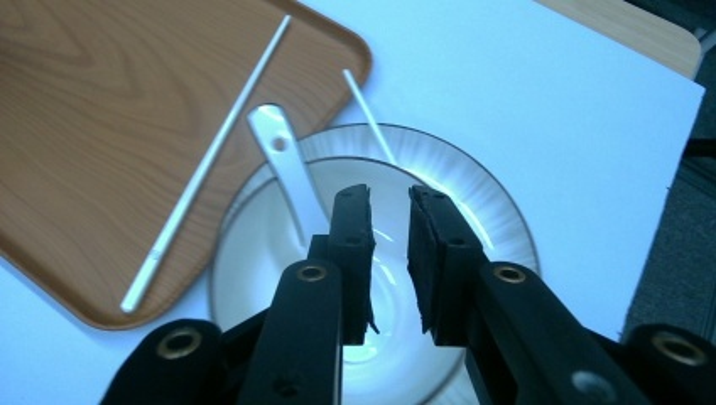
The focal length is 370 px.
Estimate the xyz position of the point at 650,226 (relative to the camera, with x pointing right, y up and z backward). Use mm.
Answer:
(210, -18, -260)

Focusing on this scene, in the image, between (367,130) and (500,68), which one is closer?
(367,130)

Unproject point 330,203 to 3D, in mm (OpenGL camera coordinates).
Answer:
(-13, -1, -182)

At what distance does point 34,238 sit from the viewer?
0.723 ft

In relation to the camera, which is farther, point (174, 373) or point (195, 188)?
point (195, 188)

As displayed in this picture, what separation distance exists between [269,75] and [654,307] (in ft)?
3.735

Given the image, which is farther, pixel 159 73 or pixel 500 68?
pixel 500 68

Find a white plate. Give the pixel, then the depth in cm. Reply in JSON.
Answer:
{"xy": [497, 210], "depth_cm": 22.7}

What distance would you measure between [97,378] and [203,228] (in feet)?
0.314

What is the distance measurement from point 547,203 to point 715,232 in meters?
1.202

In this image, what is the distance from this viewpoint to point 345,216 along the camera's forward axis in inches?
3.39

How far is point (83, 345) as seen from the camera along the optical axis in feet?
0.660

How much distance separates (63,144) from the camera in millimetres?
246

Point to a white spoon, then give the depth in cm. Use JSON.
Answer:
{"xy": [281, 156], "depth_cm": 16.6}

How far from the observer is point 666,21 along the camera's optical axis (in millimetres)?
386

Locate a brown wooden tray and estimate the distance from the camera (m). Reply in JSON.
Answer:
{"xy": [86, 127], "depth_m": 0.252}

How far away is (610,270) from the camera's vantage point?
0.802 feet

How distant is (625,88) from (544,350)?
0.344m

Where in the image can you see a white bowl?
(262, 279)

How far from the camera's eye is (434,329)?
0.265 ft

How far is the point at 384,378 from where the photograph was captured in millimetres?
181
